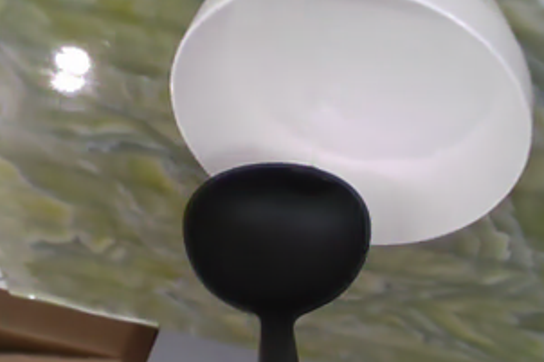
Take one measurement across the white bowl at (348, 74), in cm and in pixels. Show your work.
True size ≈ 18.0 cm
Edge pixels: (173, 106), (530, 106)
Apparent size = 530 - 173 = 357 px
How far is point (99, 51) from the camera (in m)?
0.523
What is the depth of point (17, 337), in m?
1.175
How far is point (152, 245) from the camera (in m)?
0.697
